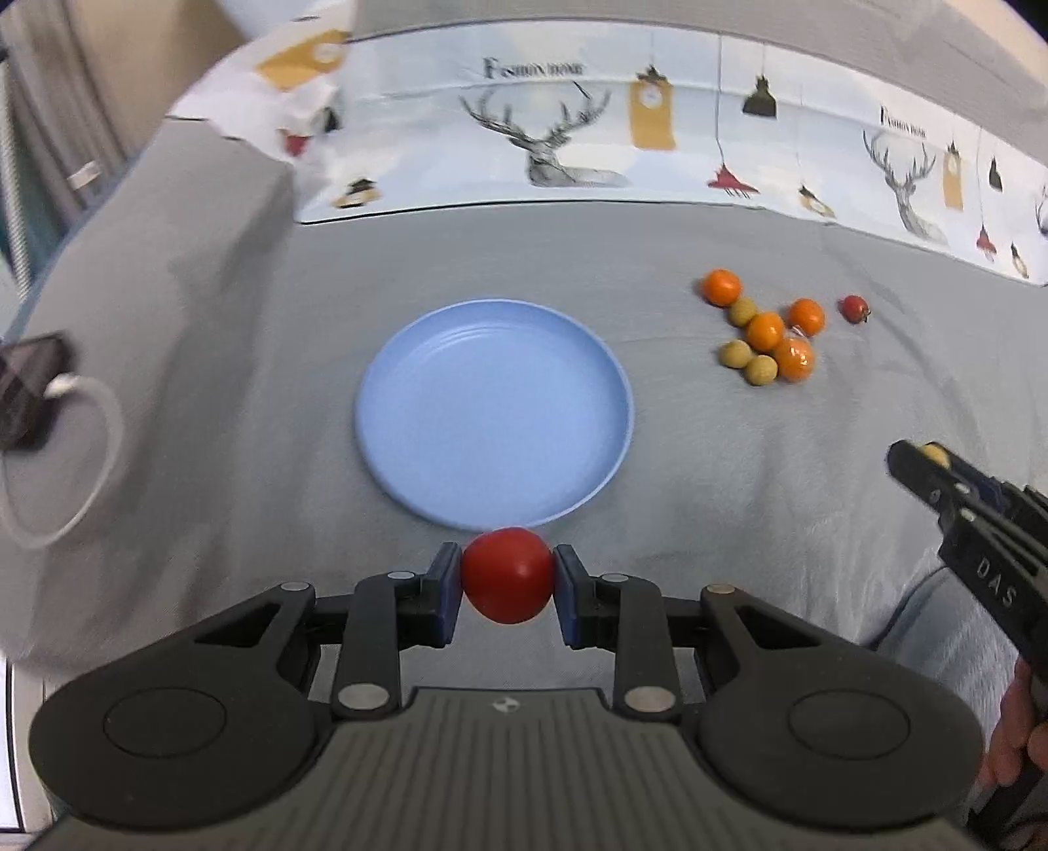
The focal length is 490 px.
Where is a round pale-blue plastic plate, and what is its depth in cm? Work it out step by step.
Location: (494, 412)
Opposite edges: (354, 426), (632, 402)
Apparent size = √((632 − 354)² + (426 − 402)²) = 279 px
Real size ≈ 20.1 cm
Depth = focal length × real size / apparent size = 490 × 20.1 / 279 = 35.3 cm
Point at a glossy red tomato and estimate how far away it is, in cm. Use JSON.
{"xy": [507, 576], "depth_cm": 12.9}
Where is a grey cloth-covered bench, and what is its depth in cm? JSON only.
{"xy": [229, 366], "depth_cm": 34.2}
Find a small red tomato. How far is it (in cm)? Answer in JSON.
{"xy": [855, 307], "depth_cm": 42.1}
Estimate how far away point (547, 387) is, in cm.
37.4
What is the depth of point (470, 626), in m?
0.290
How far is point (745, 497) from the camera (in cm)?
33.3
